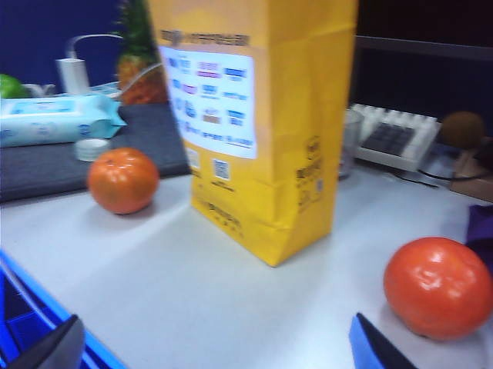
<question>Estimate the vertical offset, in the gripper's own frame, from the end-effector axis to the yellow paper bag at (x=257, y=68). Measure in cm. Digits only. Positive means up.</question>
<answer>+1.8</answer>
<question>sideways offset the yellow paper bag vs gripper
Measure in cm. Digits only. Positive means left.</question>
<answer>-1.0</answer>
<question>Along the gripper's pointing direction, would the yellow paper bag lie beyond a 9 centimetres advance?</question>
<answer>Yep</answer>
